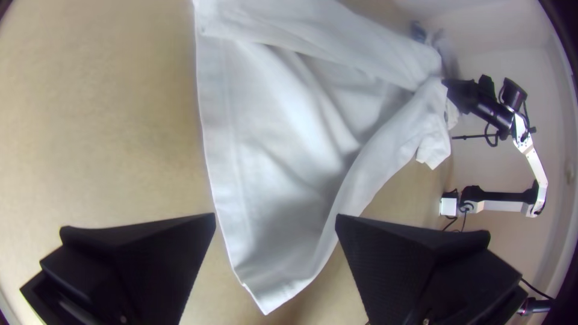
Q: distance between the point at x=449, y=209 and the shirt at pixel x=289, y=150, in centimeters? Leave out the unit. 61.3
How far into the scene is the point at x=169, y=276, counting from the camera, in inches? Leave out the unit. 2.4
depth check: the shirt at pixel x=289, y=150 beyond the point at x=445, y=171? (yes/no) No.
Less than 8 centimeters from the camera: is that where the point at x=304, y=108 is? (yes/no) No.
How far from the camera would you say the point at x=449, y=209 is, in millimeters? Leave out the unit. 461
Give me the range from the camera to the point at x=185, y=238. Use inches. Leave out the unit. 3.0
